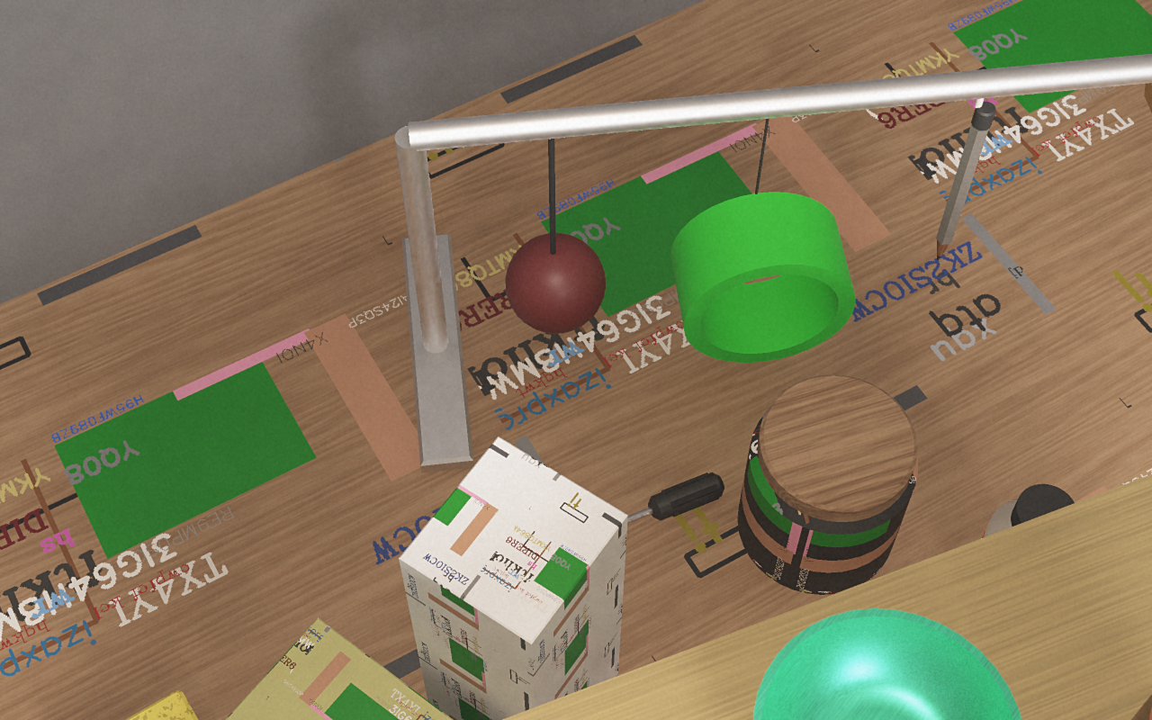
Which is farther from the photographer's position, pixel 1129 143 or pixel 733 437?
pixel 1129 143

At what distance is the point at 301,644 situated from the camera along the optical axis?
0.806 m

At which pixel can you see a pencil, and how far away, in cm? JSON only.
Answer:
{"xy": [965, 175], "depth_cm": 88.9}

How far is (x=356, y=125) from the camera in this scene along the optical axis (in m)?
1.050

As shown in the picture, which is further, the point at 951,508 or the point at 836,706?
the point at 951,508

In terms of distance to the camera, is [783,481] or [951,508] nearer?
[783,481]

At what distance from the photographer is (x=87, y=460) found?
3.108 feet

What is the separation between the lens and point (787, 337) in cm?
94.0

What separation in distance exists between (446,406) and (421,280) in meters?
0.083

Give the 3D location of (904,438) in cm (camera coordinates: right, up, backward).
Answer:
(16.7, -4.0, -84.2)

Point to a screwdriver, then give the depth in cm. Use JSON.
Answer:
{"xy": [682, 498], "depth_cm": 91.9}

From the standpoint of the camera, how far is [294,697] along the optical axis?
2.597 ft

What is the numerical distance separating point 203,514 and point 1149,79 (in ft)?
1.819

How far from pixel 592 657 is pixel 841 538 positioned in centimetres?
14.1

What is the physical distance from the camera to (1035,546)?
64.4cm

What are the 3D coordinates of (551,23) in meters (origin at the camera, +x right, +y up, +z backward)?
(-0.016, 0.217, -1.074)

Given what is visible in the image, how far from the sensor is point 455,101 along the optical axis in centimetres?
108.3

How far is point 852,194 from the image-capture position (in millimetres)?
1050

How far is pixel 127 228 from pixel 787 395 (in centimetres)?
42.4
